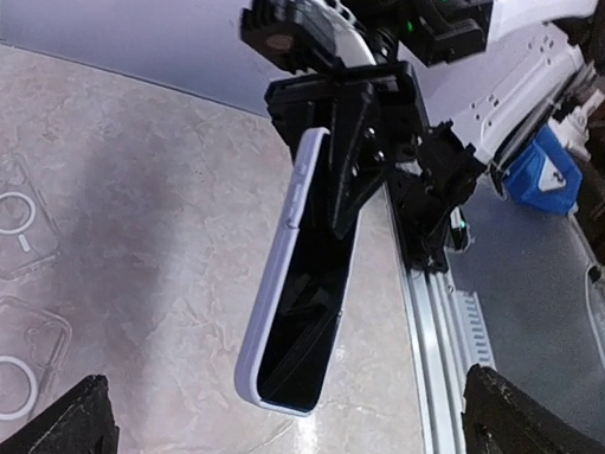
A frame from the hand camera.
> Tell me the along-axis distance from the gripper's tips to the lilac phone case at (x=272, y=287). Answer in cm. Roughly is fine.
8 cm
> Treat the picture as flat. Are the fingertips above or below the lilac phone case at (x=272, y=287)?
below
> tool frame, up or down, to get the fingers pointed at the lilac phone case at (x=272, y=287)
down
